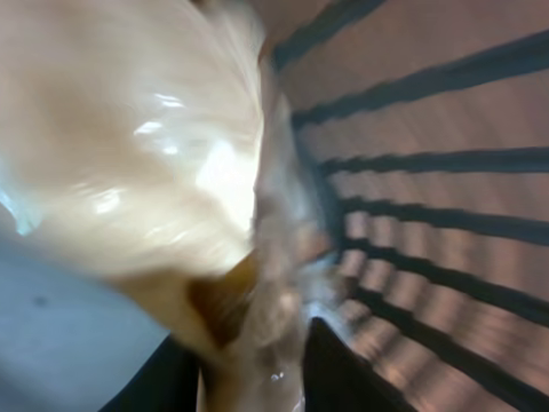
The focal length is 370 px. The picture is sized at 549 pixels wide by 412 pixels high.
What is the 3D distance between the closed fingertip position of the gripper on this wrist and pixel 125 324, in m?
0.158

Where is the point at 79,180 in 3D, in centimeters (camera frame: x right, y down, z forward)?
(-10.7, -1.4, 19.6)

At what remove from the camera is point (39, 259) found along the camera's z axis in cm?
20.0

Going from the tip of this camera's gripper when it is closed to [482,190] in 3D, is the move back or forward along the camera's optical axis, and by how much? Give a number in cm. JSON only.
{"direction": "forward", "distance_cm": 5.1}

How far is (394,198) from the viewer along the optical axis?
7.75 inches

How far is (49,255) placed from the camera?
201 millimetres

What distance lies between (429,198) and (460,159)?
33 millimetres

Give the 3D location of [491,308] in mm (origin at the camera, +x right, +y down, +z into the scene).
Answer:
(89, 42, 159)

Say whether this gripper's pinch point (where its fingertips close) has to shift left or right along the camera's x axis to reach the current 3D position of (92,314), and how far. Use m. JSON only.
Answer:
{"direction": "left", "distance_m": 0.102}

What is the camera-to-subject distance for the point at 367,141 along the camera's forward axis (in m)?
0.181

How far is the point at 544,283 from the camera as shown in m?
0.140

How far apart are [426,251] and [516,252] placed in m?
0.048

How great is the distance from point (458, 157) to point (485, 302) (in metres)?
0.065

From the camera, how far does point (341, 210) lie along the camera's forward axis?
0.241 metres

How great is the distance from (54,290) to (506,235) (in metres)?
0.227

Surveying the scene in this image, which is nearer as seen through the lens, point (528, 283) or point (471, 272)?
point (528, 283)

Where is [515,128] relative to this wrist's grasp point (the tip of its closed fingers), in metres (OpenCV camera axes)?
(0.081, -0.057, 0.022)

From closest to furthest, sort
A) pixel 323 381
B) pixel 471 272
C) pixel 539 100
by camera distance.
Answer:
pixel 323 381, pixel 539 100, pixel 471 272

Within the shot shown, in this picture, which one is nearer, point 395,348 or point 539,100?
point 539,100

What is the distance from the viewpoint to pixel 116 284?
21.4cm

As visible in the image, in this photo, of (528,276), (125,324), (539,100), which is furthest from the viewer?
(125,324)

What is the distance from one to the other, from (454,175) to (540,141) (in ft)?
0.130

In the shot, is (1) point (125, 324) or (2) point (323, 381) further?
(1) point (125, 324)

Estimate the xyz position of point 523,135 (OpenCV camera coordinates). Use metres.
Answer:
(0.074, -0.021, 0.117)

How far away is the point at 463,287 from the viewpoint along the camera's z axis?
0.172 m

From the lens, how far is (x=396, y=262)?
8.24 inches

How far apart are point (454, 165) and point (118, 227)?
0.553 ft
